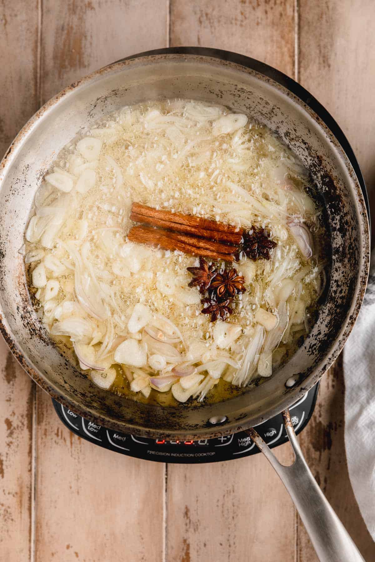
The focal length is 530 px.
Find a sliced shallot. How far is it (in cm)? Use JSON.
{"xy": [302, 238], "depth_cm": 39.6}
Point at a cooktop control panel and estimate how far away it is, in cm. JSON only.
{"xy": [189, 447], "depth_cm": 40.8}
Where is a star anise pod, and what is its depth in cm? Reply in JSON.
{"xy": [256, 244], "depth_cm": 39.3}
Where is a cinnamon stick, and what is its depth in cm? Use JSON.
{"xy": [187, 229], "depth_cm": 39.8}
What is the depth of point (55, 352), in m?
0.406
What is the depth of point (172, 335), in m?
0.398
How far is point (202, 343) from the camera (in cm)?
39.7
